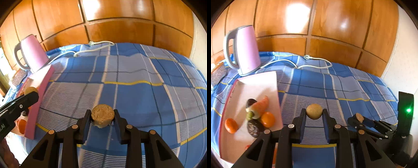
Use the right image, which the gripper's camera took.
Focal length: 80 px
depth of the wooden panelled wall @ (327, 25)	35 centimetres
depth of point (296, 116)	19 centimetres
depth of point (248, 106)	14 centimetres
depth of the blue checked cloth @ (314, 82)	32 centimetres
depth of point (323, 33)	39 centimetres
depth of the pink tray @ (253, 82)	25 centimetres
